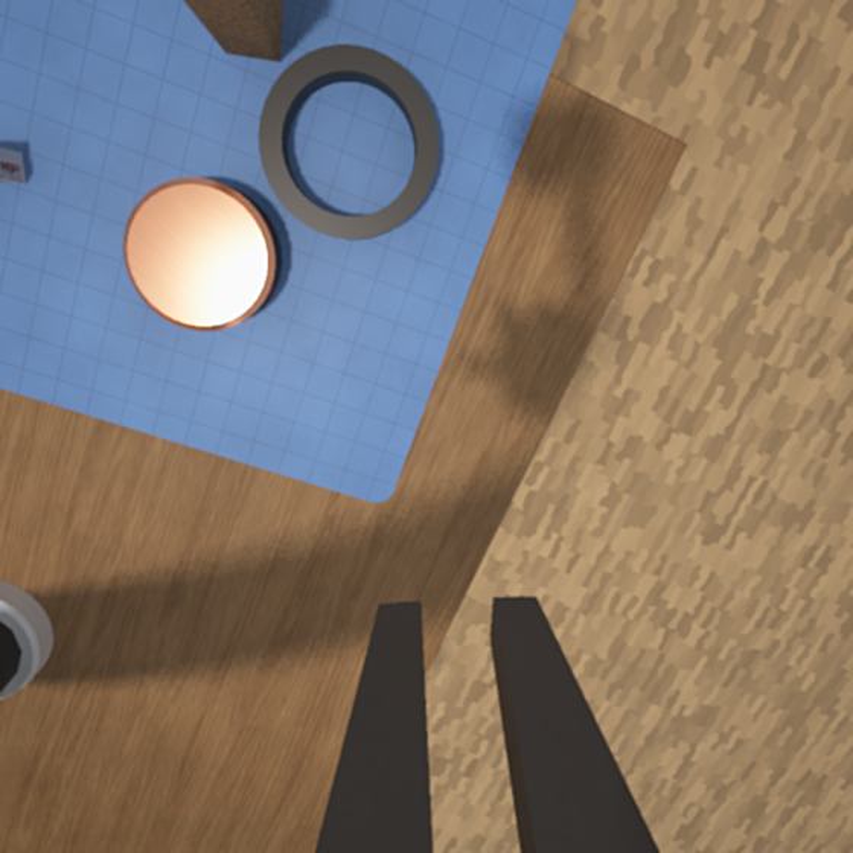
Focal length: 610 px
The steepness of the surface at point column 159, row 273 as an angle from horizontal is 0°.
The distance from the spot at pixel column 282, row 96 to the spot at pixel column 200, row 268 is 4 in.
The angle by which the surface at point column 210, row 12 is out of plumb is 0°.
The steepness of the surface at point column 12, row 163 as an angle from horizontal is 90°.
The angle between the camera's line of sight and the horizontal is 73°.
